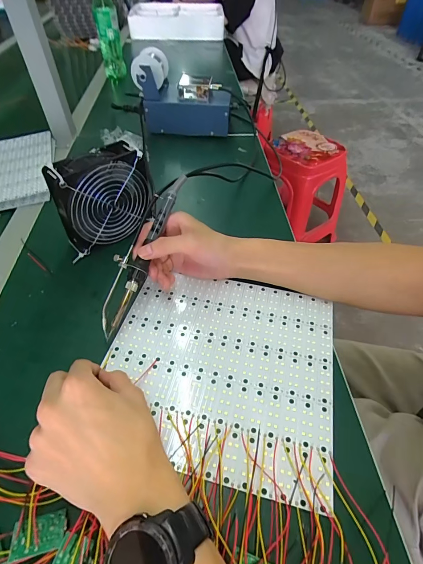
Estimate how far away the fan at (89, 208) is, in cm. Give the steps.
Edges: (57, 212), (148, 179)
True size ≈ 12.9 cm
Size in the image = √((148 − 57)² + (212 − 179)²) = 97 px
Focal length ≈ 320 px
Distance = focal length × true size / size in the image = 320 × 12.9 / 97 = 42.6 cm
